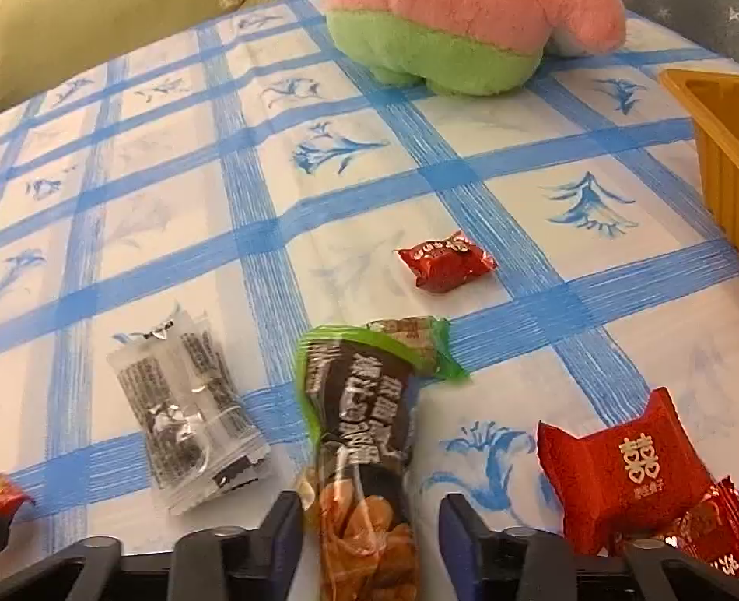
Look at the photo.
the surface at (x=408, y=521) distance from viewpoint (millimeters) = 155
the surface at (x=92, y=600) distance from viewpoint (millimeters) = 64
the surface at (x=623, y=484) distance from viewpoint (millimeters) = 148
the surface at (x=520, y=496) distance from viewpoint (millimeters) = 179
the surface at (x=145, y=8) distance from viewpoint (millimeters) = 1216
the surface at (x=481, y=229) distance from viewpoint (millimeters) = 282
